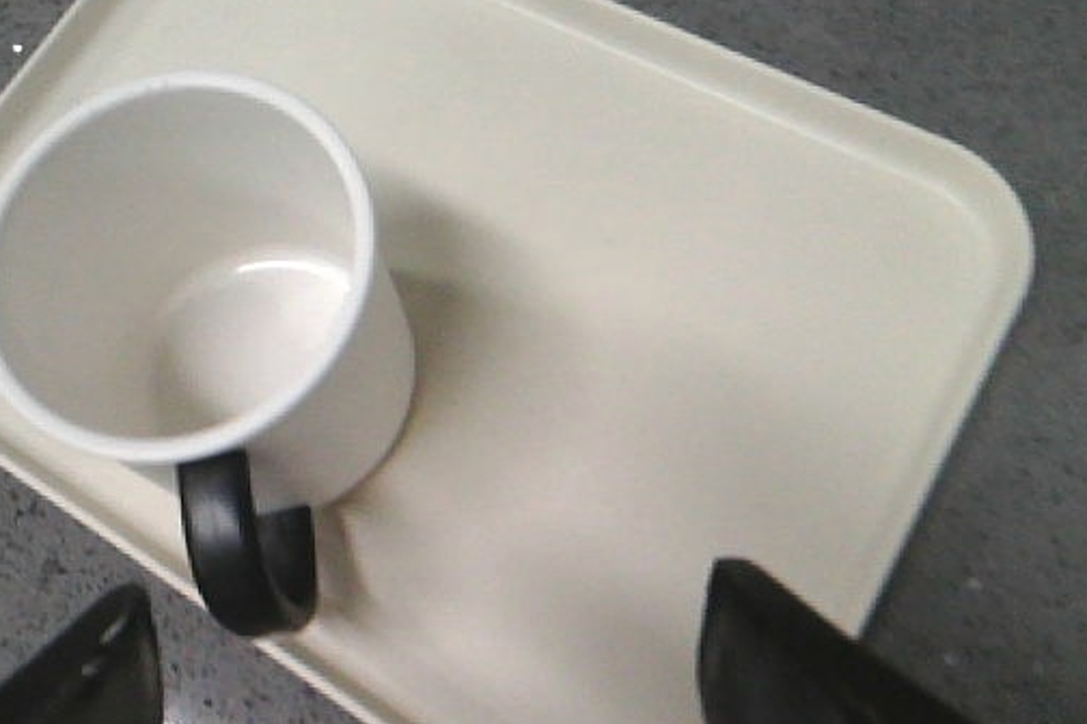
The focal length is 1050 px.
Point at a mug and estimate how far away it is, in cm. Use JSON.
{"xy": [184, 300], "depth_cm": 30.3}
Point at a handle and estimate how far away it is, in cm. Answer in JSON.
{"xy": [251, 559], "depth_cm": 22.4}
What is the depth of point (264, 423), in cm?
21.5
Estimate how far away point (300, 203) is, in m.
0.291
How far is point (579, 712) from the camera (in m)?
0.270
